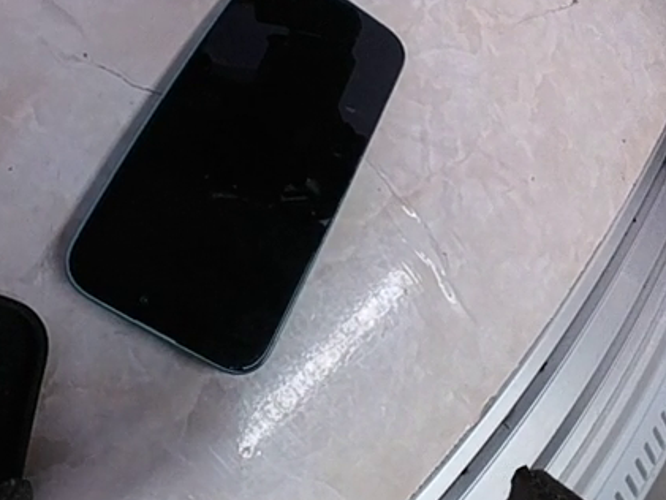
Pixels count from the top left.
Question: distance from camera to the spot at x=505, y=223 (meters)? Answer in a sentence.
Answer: Its depth is about 0.233 m.

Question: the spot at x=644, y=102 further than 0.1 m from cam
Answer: Yes.

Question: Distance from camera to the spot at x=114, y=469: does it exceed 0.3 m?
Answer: No.

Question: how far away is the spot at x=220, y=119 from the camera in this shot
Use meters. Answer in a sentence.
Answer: I'd estimate 0.178 m.

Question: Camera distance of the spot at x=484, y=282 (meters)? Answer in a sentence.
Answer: I'd say 0.224 m.

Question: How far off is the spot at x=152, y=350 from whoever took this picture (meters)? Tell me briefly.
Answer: Maybe 0.167 m.

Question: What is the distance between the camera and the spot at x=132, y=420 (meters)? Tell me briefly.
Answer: Maybe 0.162 m.

